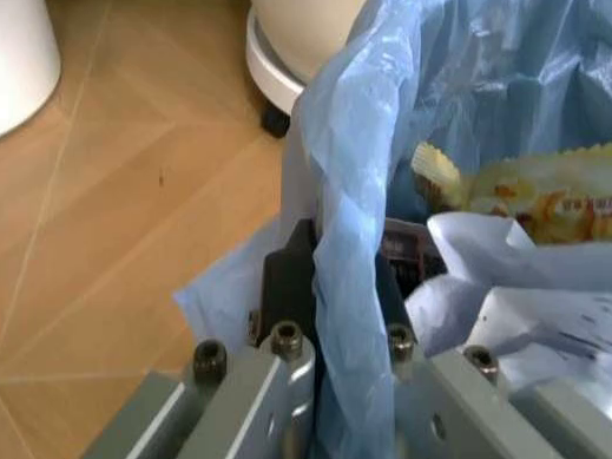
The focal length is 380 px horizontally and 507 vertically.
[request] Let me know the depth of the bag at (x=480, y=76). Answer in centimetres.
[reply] approx. 17.9 cm
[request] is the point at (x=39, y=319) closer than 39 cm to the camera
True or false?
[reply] false
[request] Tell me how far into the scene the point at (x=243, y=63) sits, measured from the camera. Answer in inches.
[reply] approx. 34.8 in
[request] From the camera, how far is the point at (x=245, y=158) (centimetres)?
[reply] approx. 73.3 cm
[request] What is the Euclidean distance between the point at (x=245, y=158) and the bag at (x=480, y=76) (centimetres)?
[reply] approx. 59.0 cm
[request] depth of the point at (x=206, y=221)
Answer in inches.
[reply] approx. 25.6 in
